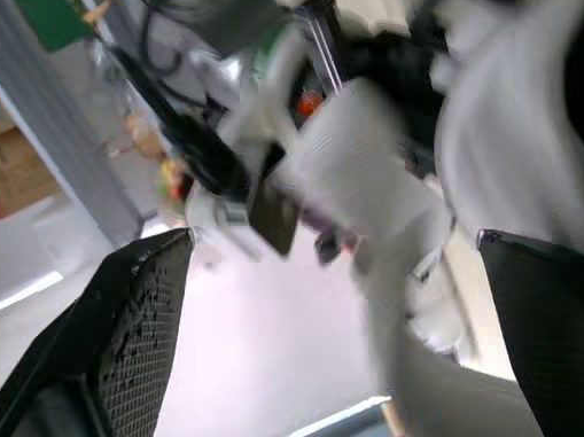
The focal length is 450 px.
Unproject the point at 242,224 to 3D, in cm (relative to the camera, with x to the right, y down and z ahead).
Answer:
(-1.7, 0.2, 16.0)

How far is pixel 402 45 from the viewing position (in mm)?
162

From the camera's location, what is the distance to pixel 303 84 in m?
0.180

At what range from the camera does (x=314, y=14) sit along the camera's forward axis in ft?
0.455

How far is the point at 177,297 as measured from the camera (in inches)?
3.74

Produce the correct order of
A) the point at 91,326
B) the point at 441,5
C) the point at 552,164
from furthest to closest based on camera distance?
the point at 441,5 > the point at 552,164 > the point at 91,326

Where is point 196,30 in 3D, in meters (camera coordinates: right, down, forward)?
(-0.048, -0.094, 0.224)

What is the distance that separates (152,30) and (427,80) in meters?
0.142

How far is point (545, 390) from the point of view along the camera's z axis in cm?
7.7

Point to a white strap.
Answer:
(358, 168)

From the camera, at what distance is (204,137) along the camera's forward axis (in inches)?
6.55

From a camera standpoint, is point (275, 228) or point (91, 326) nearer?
point (91, 326)

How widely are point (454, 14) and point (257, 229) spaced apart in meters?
0.098

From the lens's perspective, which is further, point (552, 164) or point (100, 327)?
point (552, 164)

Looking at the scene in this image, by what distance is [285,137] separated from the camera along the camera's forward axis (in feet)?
0.610

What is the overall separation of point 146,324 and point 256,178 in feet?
0.344

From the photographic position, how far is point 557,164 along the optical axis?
83 mm

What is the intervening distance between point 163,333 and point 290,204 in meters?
0.114
